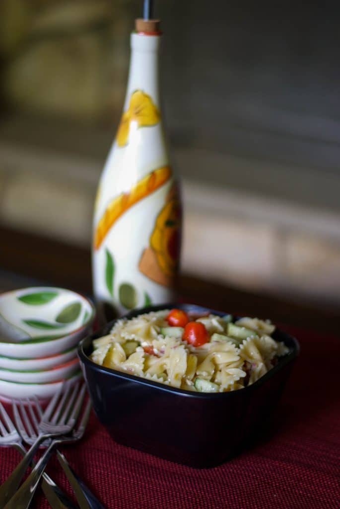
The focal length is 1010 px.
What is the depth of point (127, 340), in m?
0.793
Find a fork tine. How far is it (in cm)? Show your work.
Location: (78, 404)
Edge pixels: (69, 423), (85, 385)
Size in the image = √((85 - 69)² + (423 - 385)²) = 41 px
Physical size ≈ 3.4 cm
Distance = focal length · physical size / size in the image = 1010 · 3.4 / 41 = 83.8 cm
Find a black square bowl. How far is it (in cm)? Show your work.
Location: (182, 408)
Edge pixels: (92, 401), (273, 410)
Size in the image = √((273 - 92)² + (410 - 401)²) = 181 px
Physical size ≈ 13.5 cm
Distance = focal length · physical size / size in the image = 1010 · 13.5 / 181 = 75.3 cm
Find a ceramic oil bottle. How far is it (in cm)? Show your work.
Location: (137, 194)
Edge pixels: (129, 308), (147, 21)
Size in the image = √((147 - 129)² + (308 - 21)²) = 288 px
Physical size ≈ 25.7 cm
Distance = focal length · physical size / size in the image = 1010 · 25.7 / 288 = 90.1 cm
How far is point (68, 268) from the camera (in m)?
1.205
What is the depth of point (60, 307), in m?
0.917
